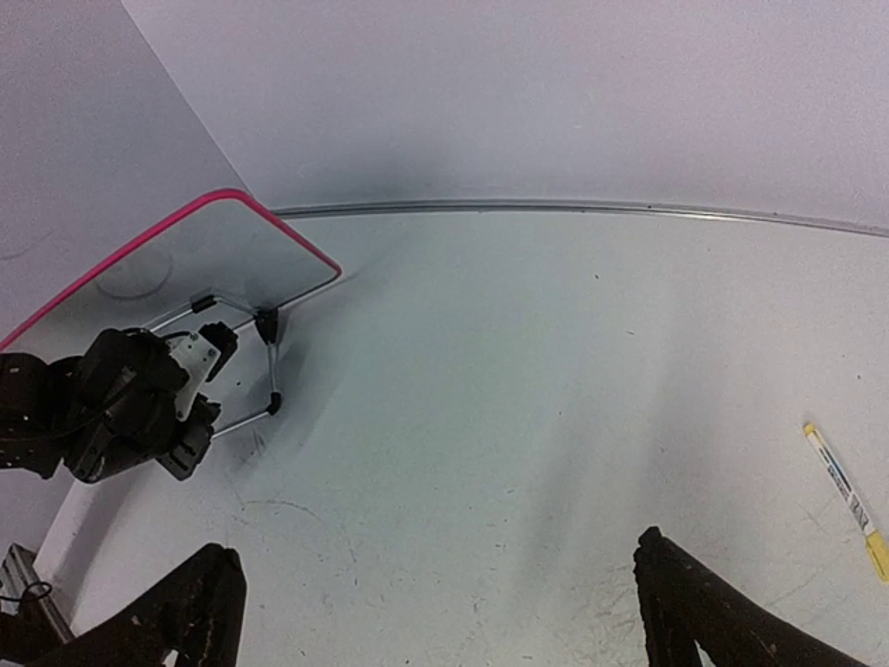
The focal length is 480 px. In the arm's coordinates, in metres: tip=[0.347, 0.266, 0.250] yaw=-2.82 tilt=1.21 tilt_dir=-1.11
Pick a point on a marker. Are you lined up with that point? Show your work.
Marker: at (813, 438)
Spot straight below the gripper: (566, 640)
Offset right in the picture ~ 0.214 m
Offset up in the picture ~ 0.101 m
Picture right, in the arm's axes = (cos(yaw), sin(yaw)) = (cos(-2.82), sin(-2.82)) = (-0.949, -0.316)
Picture up, in the arm's axes = (-sin(yaw), cos(yaw)) = (0.316, -0.949)
Move = offset right * picture right + offset up * picture up = 0.214 * (-0.949, -0.316) + 0.101 * (0.316, -0.949) = (-0.171, -0.163) m
Goal = tip + move = (0.347, 0.266) + (-0.171, -0.163) = (0.176, 0.103) m
Distance to move = sqrt((-0.171)**2 + (-0.163)**2) = 0.236 m
Lined up (within 0.02 m)? 0.236 >= 0.02, so no
